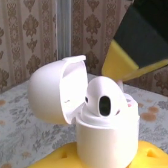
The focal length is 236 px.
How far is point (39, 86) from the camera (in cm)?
7.2
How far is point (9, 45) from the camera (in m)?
0.710
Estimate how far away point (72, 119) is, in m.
0.078
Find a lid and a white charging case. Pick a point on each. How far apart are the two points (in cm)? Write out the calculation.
Lid: at (57, 90), depth ≈ 6.9 cm
White charging case: at (108, 138), depth ≈ 6.8 cm
Difference across the image ≈ 2.0 cm
Depth difference = 6.9 - 6.8 = 0.1 cm
Total distance = √(difference across the image² + depth difference²) = √(2.0² + 0.1²) = 2.0 cm
